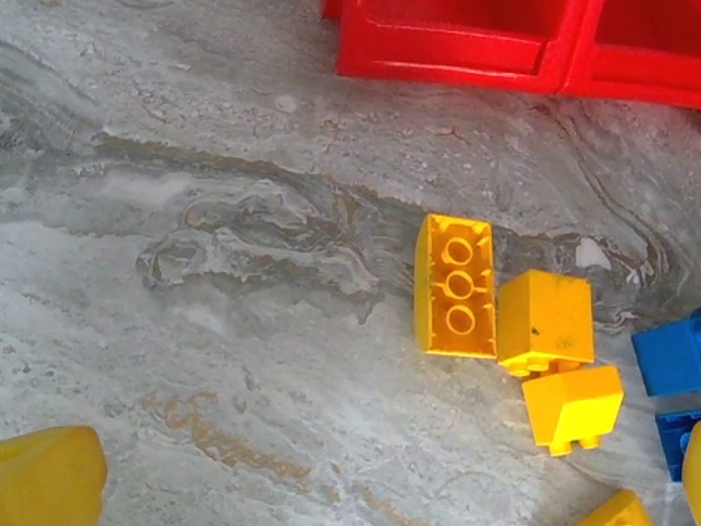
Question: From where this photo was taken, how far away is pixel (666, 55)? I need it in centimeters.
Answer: Pixel (666, 55) sits about 30.7 centimeters away.

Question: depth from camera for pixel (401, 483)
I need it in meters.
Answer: It's 0.247 meters away.

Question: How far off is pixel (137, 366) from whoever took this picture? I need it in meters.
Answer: The camera is 0.238 meters from pixel (137, 366).

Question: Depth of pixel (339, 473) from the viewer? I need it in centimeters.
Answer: Around 24.3 centimeters.

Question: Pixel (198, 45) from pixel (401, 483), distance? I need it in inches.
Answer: Just about 9.0 inches.

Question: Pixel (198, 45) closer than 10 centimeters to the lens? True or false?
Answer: False.

